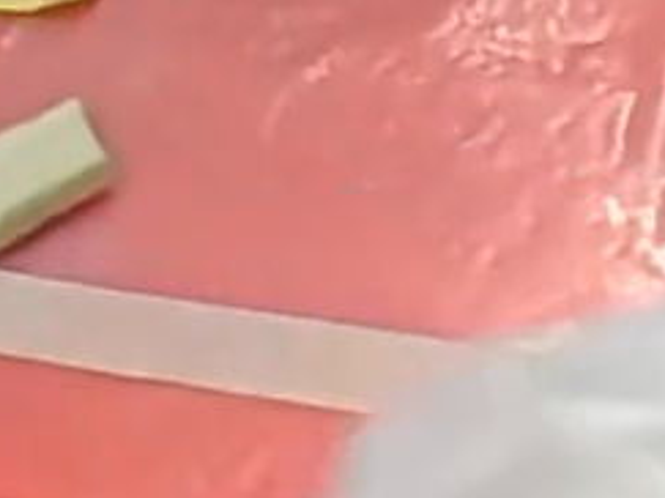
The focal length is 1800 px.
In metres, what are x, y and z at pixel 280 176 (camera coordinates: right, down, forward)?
(-0.011, -0.015, 0.372)

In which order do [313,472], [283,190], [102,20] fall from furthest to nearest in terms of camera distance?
[102,20] → [283,190] → [313,472]

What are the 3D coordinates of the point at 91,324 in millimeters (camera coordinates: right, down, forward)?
(-46, 14, 355)

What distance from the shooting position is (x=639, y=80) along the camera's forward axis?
378 millimetres

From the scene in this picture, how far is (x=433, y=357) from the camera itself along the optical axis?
0.339 m

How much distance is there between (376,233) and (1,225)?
7.4 centimetres

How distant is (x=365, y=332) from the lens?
0.343m

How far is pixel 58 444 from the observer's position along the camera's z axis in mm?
339

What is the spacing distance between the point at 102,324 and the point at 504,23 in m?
0.111

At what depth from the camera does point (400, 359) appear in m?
0.339

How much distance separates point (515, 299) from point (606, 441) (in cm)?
19.5

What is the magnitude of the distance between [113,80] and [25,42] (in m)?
0.026

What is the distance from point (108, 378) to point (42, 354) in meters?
0.015

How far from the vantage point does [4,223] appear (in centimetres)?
36.6

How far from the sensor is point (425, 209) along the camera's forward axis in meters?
0.361

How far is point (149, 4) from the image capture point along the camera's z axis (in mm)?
409

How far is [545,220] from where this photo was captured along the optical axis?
0.354m

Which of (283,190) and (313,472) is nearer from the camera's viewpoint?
(313,472)

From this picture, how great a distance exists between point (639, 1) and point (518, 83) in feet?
0.121

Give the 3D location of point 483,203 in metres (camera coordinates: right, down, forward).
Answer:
(0.030, -0.009, 0.361)

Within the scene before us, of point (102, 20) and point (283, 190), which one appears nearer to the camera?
point (283, 190)

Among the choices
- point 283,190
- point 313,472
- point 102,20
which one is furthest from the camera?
point 102,20

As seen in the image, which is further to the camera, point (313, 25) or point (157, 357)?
point (313, 25)
